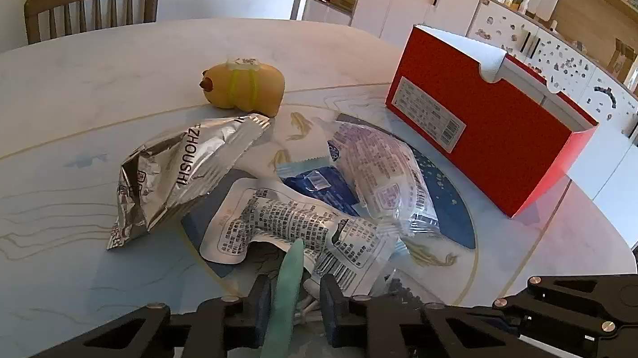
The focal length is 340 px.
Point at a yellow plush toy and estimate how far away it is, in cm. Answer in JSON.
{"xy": [244, 85], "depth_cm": 27.6}
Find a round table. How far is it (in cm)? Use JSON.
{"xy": [29, 119], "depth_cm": 23.5}
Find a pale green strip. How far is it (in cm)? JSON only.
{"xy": [284, 307], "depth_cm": 13.4}
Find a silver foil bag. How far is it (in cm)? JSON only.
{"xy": [182, 172], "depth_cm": 16.7}
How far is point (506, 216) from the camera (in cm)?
28.4
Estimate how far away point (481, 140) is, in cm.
29.2
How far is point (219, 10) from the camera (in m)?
1.092
